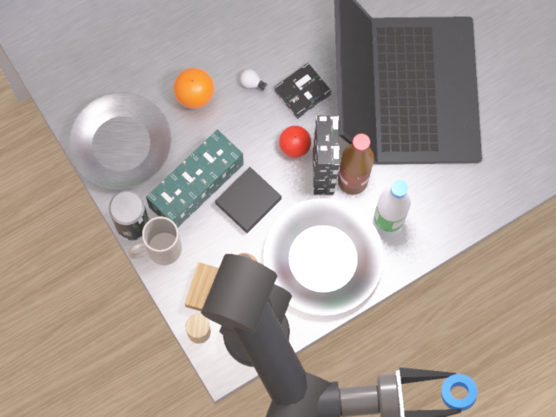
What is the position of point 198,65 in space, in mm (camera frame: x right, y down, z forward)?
(-159, -286, 2588)

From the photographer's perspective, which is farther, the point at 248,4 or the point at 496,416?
the point at 496,416

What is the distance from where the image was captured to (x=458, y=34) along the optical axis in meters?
2.600

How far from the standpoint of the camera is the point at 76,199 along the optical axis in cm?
321.4

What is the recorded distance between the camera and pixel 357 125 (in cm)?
243.9

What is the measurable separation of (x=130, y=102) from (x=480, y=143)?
0.694 meters

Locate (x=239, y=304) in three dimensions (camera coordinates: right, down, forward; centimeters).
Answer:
(-6.3, 15.5, 208.9)

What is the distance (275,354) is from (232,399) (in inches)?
37.69

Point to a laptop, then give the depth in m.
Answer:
(407, 86), 2.568 m

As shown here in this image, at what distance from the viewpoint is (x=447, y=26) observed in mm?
2604

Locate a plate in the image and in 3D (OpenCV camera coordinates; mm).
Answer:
(120, 141), at (-310, -132, 2538)

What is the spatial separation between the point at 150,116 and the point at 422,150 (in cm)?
53.8

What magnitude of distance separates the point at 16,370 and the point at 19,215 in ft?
1.263

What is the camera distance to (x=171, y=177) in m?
2.448

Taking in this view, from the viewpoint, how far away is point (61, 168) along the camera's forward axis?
3.236 meters

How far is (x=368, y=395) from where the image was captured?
2211mm

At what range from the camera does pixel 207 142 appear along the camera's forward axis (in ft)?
8.098

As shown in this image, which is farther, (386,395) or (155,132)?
(155,132)

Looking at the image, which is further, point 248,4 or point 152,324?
point 152,324
